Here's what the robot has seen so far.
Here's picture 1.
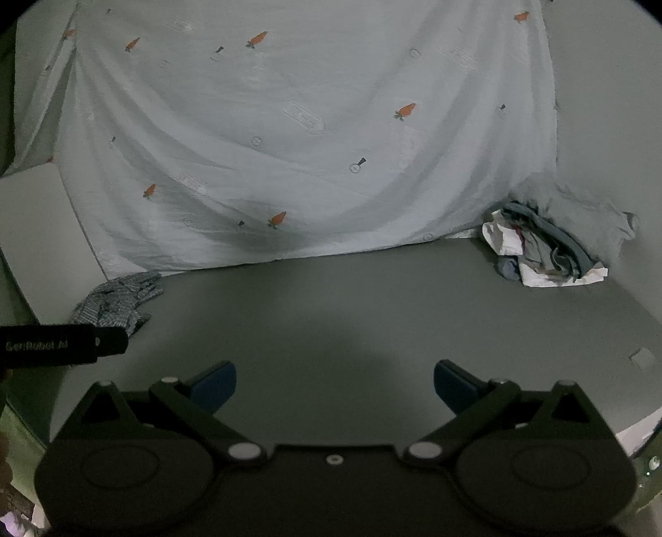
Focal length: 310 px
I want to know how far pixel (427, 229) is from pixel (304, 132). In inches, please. Roughly 16.4 inches.
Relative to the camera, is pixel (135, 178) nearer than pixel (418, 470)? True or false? false
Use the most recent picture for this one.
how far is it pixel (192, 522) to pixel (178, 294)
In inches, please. The distance is about 34.8 inches.
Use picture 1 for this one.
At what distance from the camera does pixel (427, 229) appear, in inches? Looks like 31.8 inches.
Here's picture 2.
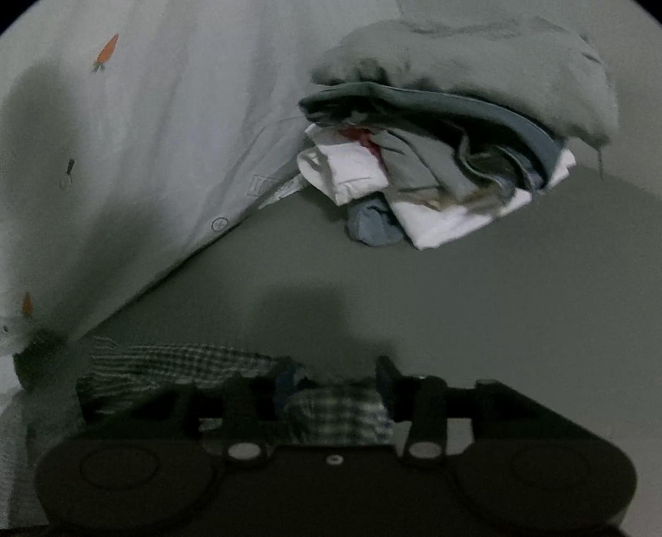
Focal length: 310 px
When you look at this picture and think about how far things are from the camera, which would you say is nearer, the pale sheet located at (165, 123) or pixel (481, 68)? pixel (481, 68)
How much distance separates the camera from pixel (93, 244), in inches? 15.9 inches or so.
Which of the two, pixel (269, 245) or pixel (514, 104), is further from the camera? Pixel (269, 245) is further.
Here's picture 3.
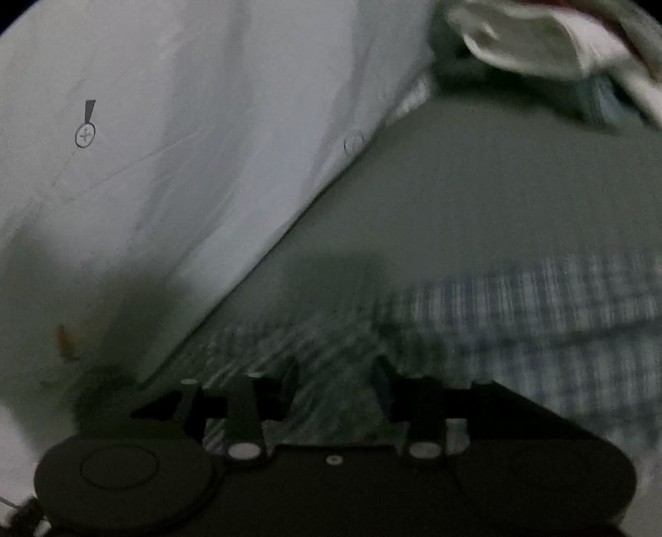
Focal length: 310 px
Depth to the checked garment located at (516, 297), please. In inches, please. The camera is 6.0 inches from the checked garment located at (516, 297).
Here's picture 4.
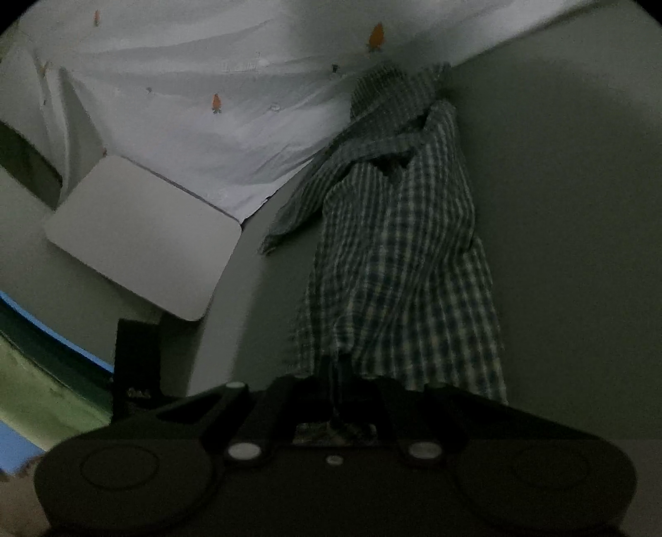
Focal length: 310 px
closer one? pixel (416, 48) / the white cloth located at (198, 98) Pixel (416, 48), I think.
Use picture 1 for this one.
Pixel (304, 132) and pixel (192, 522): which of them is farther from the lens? Pixel (304, 132) is the more distant one.
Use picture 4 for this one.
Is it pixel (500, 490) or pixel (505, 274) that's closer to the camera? Pixel (500, 490) is closer.
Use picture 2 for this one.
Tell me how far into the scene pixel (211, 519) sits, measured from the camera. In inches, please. Estimated at 1.4 inches.
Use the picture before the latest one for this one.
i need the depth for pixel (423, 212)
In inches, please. Around 9.3 inches.
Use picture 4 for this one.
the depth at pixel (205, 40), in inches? It's roughly 16.2 inches from the lens.
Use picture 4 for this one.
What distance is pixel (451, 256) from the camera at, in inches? Roughly 7.7 inches from the viewpoint.
